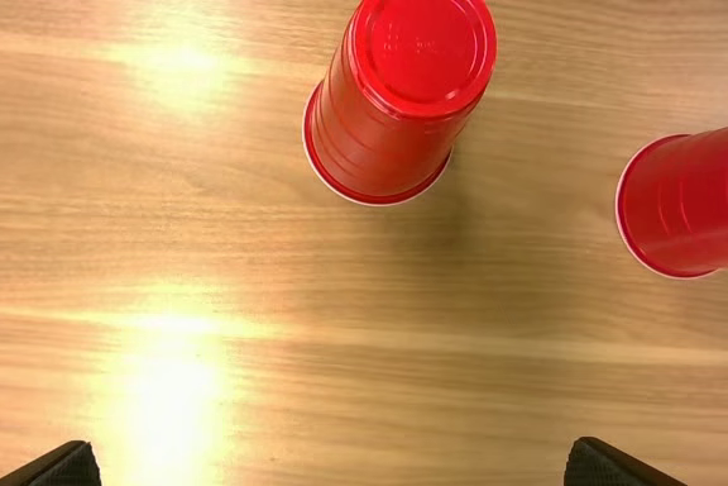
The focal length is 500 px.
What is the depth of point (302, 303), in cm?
31.5
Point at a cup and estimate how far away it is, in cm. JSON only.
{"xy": [408, 75], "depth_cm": 20.3}
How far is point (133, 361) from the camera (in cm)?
30.8
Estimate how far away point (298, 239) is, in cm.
31.3
